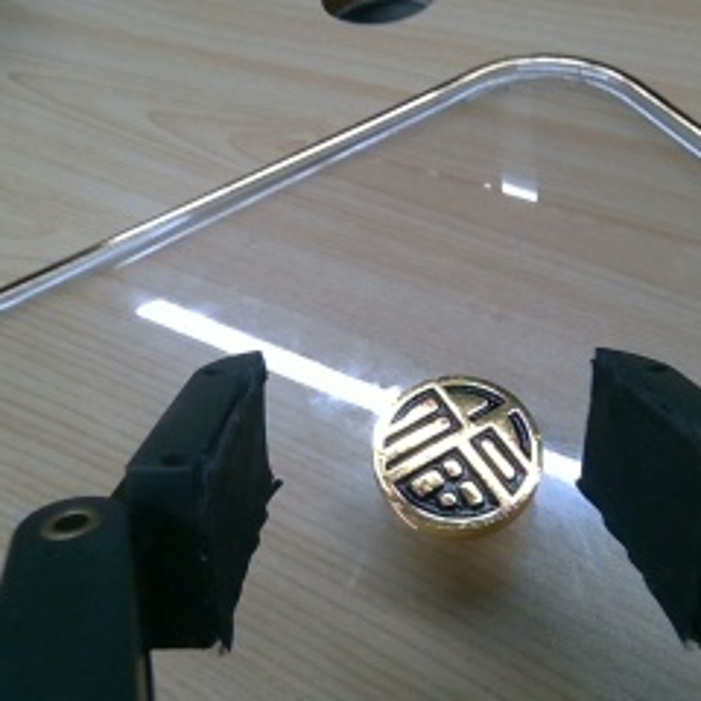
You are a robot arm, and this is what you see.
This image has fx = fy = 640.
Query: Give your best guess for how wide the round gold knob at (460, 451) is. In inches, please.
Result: 1.3
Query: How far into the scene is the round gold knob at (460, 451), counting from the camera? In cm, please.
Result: 12.2
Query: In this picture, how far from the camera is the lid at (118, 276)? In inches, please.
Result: 7.7
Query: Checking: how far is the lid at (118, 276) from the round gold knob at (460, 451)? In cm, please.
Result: 12.8
